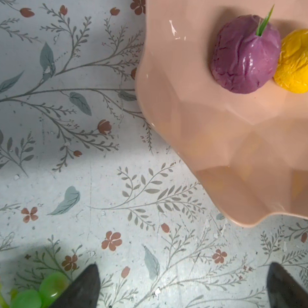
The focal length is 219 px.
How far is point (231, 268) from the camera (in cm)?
22.0
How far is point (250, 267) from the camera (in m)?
0.226
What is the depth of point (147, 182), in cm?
20.1
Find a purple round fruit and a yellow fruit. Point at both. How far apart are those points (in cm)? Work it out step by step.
Purple round fruit: at (244, 54), depth ≈ 16.8 cm
Yellow fruit: at (303, 60), depth ≈ 18.8 cm
Offset across the image ≈ 5.6 cm
Depth offset = 18.8 - 16.8 = 2.0 cm
Distance = √(offset across the image² + depth offset²) = √(5.6² + 2.0²) = 5.9 cm
